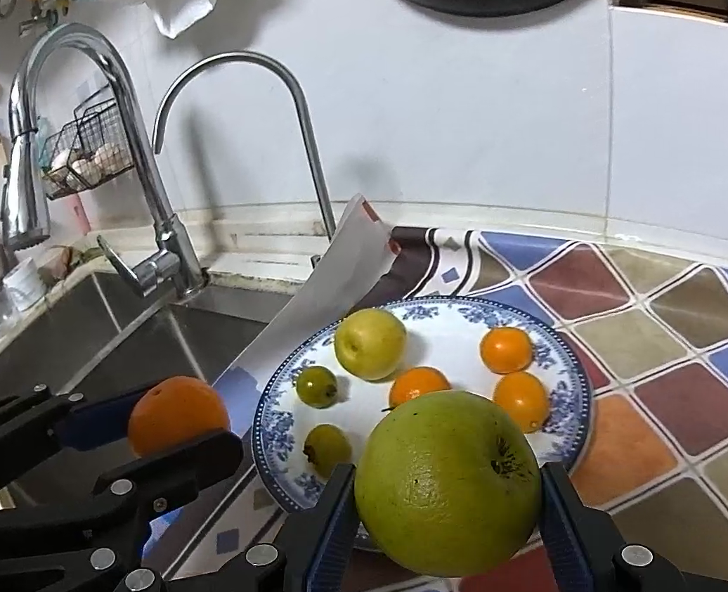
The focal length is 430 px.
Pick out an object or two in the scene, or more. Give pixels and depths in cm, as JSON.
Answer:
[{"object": "big green apple", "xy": [447, 484], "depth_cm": 8.5}]

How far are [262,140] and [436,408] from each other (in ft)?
1.525

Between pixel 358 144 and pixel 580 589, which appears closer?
pixel 580 589

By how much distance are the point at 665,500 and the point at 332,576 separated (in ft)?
0.635

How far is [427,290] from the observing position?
392 millimetres

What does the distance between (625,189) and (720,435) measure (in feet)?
0.695

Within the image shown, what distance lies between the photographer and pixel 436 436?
0.093m

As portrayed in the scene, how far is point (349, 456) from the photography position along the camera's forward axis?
0.776ft

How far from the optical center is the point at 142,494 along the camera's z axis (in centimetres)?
10.8

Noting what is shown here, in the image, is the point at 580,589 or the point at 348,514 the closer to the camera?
the point at 580,589

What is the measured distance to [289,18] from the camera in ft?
1.244

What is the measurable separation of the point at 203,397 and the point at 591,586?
0.138 meters

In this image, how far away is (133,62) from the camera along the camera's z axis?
530 mm

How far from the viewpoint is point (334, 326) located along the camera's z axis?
353mm

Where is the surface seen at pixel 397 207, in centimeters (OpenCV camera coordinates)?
(3.2, -9.1, 43.8)

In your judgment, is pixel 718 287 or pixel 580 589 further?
pixel 718 287

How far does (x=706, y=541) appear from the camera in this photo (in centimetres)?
13.9

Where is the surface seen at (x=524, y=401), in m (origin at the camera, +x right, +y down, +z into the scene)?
(0.089, 0.058, 0.224)
